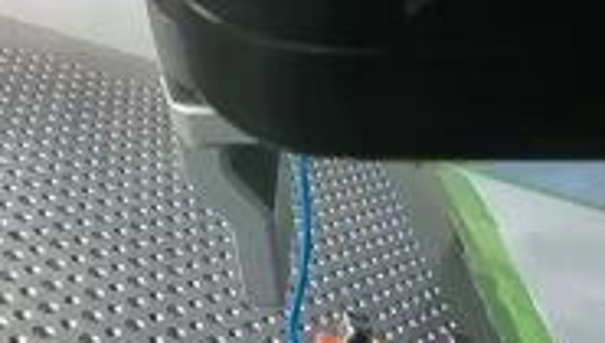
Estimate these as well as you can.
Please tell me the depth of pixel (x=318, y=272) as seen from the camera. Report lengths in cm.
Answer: around 59.5 cm
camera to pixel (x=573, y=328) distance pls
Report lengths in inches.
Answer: around 25.8 in
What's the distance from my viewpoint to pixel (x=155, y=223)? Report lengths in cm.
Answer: around 58.6 cm
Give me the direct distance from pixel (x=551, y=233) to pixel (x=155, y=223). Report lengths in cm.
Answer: around 36.8 cm
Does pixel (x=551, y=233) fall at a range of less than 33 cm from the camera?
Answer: no
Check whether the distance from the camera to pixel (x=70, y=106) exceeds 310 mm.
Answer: yes
